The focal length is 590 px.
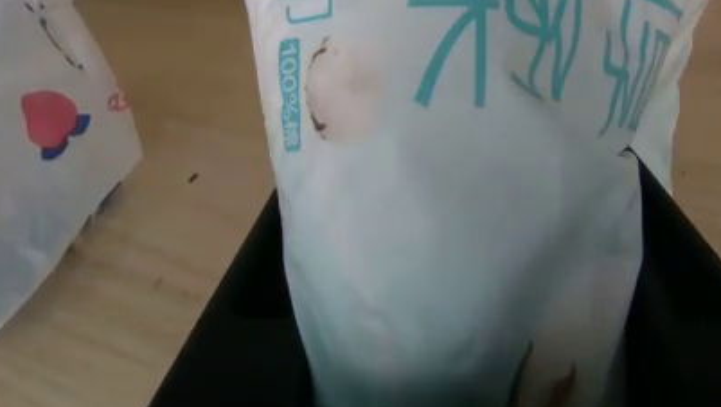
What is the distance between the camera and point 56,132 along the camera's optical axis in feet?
0.792

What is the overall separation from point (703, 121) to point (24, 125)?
0.298m

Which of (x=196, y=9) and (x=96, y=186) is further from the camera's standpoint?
(x=196, y=9)

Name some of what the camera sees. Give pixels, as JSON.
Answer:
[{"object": "pack", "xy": [464, 110]}]

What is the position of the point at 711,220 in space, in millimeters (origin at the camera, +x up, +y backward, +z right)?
(-8, -234, 146)

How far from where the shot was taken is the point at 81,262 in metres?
0.259

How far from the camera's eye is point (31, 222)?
0.228 metres

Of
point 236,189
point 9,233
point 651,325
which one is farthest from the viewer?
point 236,189

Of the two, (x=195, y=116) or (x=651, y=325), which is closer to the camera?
(x=651, y=325)

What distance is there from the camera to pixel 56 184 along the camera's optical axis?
240mm

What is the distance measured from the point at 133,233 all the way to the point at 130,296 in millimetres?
36

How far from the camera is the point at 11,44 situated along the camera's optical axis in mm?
235

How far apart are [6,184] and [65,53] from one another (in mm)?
69

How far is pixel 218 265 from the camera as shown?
24.8cm

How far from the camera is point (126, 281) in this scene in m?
0.247

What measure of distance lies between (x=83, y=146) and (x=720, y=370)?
0.817 feet

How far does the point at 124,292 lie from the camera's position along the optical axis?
24.3 cm

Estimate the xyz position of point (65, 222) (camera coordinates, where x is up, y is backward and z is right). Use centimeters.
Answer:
(-0.7, -24.4, -11.6)
